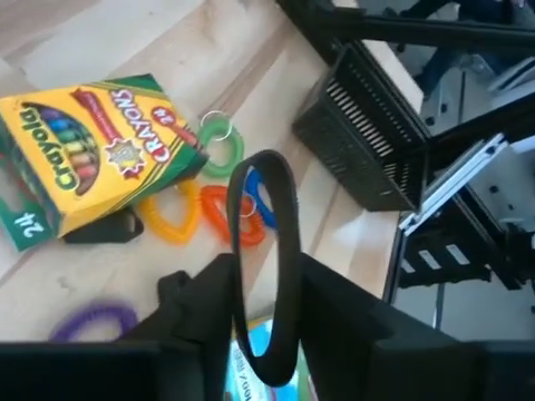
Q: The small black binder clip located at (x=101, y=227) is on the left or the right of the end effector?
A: I'm going with left.
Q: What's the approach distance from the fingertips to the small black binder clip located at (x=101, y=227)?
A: 9.0 cm along the approach axis.
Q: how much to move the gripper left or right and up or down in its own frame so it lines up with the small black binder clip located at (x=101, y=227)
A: Shift 8.4 cm to the left and 2.7 cm down.
